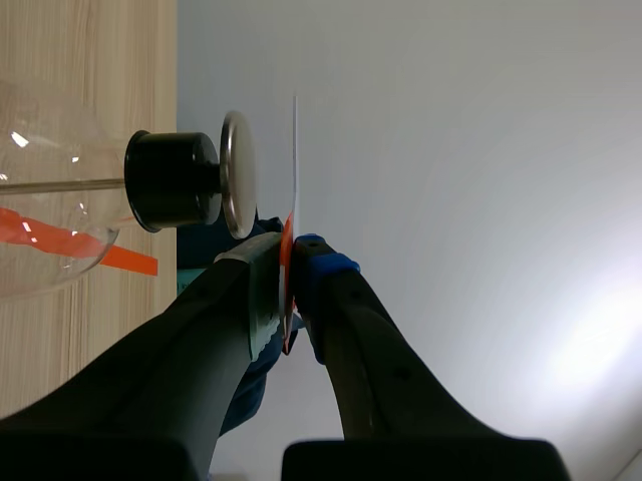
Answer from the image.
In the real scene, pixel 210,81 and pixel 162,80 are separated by 0.442 m, point to point.
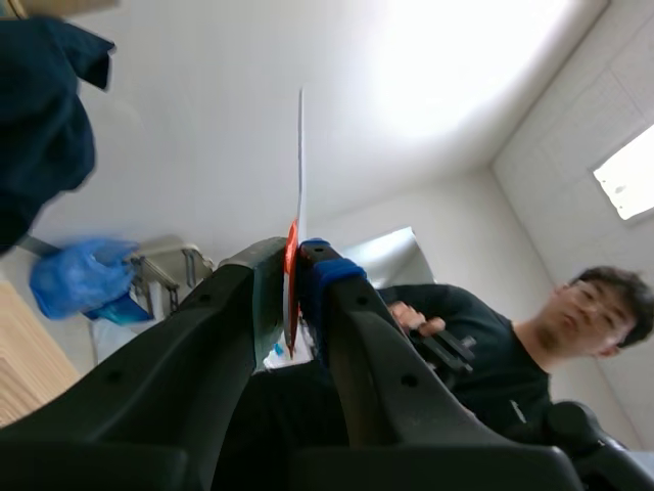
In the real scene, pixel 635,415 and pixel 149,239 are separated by 2.731 m, point to point.
